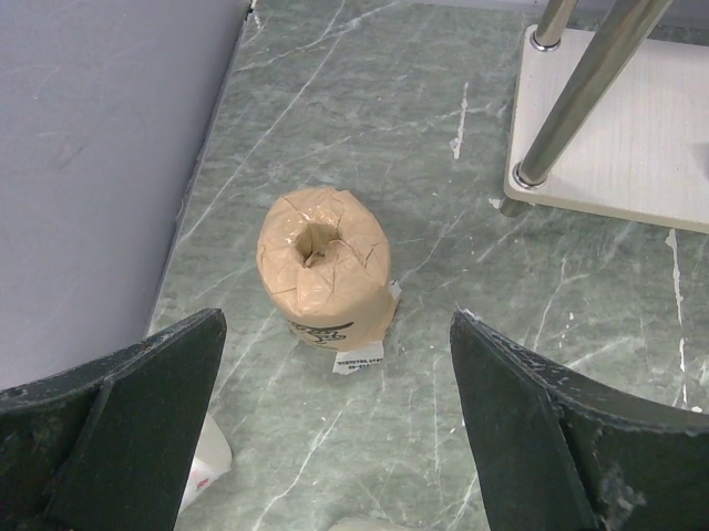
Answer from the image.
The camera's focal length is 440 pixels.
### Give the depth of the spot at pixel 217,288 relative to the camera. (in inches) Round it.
Approximately 17 inches.

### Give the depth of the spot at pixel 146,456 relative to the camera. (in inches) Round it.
Approximately 4 inches.

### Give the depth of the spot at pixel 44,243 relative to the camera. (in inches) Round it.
Approximately 13 inches.

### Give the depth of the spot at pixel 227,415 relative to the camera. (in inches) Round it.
Approximately 16 inches.

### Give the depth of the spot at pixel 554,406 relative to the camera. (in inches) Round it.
Approximately 3 inches.

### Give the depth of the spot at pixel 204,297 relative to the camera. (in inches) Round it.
Approximately 17 inches.

